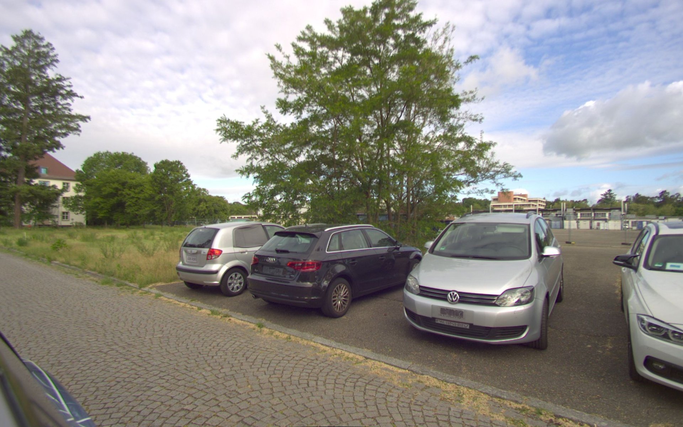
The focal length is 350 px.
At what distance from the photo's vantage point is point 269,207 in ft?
41.1

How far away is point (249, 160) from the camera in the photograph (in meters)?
12.3

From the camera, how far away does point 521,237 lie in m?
5.71

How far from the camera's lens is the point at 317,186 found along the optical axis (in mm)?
11223

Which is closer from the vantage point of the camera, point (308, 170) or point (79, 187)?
point (308, 170)

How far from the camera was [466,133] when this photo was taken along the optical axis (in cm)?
1649

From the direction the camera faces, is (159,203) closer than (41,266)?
No

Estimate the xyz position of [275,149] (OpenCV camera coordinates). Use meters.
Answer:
(-2.02, -2.03, 11.88)

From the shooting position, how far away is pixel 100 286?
28.4 feet

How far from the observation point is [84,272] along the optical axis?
11.2m

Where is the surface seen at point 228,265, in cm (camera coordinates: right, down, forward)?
(-216, 104, 708)

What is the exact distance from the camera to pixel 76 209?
77.5 meters

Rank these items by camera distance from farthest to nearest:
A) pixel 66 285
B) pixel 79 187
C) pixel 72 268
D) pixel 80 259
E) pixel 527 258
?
pixel 79 187, pixel 80 259, pixel 72 268, pixel 66 285, pixel 527 258

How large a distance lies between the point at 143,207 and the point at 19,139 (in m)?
18.0

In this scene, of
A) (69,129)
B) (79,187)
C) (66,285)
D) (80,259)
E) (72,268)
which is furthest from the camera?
(79,187)

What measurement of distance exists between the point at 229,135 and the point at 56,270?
24.8ft

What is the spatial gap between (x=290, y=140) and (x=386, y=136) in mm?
3796

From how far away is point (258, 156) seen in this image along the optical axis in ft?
41.9

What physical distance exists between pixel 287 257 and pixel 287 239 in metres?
1.30

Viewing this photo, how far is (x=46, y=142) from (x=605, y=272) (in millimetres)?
68472

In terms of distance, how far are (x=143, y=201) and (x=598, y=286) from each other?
65.7 meters

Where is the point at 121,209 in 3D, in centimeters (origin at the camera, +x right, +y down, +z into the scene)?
(-4095, -51, 6783)
